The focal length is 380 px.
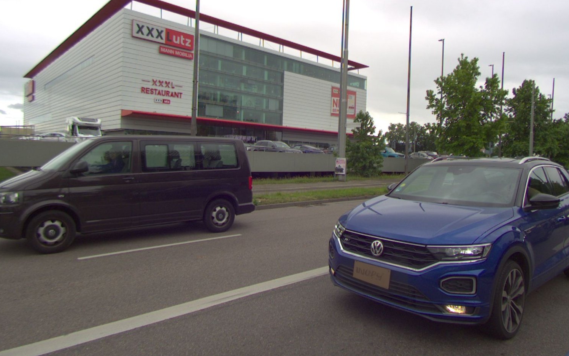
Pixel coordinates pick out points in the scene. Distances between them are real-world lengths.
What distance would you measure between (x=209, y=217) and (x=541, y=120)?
1821 inches

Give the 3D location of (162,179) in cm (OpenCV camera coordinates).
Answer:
(-230, 3, 715)

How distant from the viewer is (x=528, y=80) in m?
43.6

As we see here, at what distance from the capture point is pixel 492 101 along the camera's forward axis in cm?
3332

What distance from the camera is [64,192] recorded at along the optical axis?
20.3 feet

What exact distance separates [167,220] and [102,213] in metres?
1.15

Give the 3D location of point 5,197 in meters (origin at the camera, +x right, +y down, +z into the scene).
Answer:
(-4.36, 0.28, 5.91)

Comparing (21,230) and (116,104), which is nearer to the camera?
(21,230)

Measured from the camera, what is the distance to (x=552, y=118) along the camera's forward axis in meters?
43.1

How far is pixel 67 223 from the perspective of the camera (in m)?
6.21

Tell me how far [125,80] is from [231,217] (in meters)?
69.2

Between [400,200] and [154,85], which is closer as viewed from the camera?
[400,200]

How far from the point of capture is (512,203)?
12.0 feet

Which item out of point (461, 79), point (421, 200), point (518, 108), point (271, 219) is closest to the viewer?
point (421, 200)

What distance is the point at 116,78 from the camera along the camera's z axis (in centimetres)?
6970

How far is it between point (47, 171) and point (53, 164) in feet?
4.83

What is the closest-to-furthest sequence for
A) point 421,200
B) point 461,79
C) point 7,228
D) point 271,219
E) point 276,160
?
point 421,200, point 7,228, point 271,219, point 276,160, point 461,79

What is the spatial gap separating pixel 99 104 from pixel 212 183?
80363 millimetres

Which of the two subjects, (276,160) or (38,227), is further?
(276,160)

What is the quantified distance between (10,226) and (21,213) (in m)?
0.23

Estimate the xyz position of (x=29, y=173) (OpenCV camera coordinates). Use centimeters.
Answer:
(-416, -7, 616)

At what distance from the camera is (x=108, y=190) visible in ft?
21.5

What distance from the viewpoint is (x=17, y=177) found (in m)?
6.23
